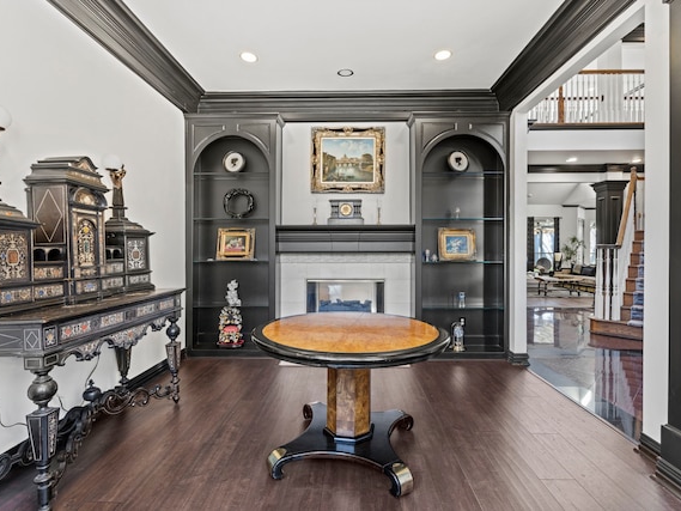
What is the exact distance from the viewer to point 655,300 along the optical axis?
2.14 metres

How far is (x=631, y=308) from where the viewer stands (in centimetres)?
528

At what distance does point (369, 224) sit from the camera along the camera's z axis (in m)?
4.42

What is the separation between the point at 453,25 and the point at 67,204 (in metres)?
2.89

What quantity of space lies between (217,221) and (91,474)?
2848 millimetres

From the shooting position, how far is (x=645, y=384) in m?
2.21

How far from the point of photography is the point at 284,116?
14.1ft

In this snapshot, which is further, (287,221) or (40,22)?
(287,221)

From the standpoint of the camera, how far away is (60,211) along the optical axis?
2.16 m

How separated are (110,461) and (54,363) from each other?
30.7 inches

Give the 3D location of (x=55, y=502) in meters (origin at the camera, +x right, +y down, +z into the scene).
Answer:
(-1.32, 1.14, 1.81)

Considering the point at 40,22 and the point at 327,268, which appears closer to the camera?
the point at 40,22

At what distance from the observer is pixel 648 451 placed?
2155 mm

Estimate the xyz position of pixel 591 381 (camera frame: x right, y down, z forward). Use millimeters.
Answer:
(2289, 1143, 3491)

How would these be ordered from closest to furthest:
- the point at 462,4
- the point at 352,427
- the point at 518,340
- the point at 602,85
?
the point at 352,427 < the point at 462,4 < the point at 518,340 < the point at 602,85

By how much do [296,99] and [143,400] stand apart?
3221mm

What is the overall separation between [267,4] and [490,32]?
1.72 m

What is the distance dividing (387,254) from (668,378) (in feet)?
9.01

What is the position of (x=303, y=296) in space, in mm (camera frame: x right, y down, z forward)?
(-423, 466, 4444)

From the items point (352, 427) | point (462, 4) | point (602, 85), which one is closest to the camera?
point (352, 427)

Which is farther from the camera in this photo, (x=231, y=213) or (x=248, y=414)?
(x=231, y=213)

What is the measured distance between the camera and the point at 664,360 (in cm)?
206

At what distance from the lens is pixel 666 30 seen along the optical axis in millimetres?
2049
